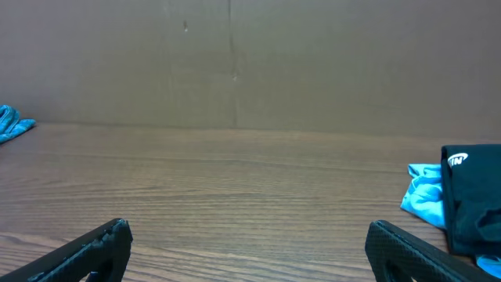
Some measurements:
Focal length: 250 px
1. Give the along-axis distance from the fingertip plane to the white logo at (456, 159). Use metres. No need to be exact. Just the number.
0.24
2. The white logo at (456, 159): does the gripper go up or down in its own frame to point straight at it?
down
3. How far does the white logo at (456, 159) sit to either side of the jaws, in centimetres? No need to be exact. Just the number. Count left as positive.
-29
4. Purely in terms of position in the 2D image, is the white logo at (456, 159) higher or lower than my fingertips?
higher
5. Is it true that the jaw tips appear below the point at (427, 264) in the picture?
no
